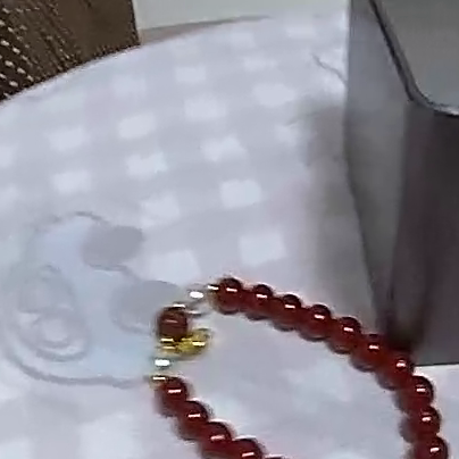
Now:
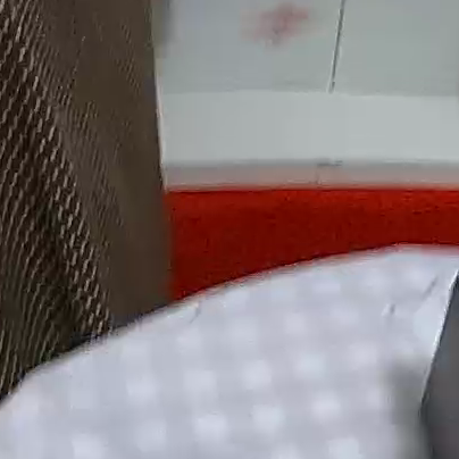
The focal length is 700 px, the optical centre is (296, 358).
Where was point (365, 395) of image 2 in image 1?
[273, 137]
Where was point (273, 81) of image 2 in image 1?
out of view
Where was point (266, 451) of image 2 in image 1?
[136, 201]
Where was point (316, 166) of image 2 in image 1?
hidden
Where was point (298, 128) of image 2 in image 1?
out of view
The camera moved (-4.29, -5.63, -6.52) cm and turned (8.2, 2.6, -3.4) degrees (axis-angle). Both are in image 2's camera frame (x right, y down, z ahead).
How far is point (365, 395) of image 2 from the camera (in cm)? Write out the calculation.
Same point in image 1: (273, 137)
Lens distortion: too large to triangulate
Depth ~ 29.0 cm
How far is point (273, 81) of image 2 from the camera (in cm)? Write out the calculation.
Same point in image 1: out of view, so can't triangulate
Depth ~ 127.4 cm
